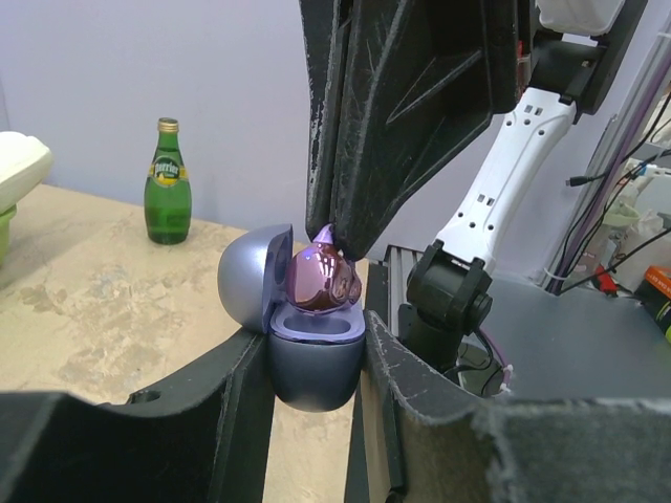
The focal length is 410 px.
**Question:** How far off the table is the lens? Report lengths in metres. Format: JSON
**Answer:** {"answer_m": 0.342}

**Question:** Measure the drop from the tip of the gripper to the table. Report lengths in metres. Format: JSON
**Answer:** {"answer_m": 0.248}

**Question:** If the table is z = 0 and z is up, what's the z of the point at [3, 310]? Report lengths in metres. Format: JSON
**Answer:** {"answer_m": 0.000}

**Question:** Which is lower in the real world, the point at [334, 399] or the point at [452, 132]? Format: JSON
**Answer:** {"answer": "point at [334, 399]"}

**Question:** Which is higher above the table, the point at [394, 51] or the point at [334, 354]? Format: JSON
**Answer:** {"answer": "point at [394, 51]"}

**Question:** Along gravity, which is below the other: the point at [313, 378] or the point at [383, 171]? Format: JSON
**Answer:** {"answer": "point at [313, 378]"}

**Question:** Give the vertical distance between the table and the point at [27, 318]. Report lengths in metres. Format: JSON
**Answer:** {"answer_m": 0.000}

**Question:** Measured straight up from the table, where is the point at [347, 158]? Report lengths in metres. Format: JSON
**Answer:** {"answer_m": 0.312}

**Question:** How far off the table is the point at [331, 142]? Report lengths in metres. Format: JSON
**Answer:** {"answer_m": 0.314}

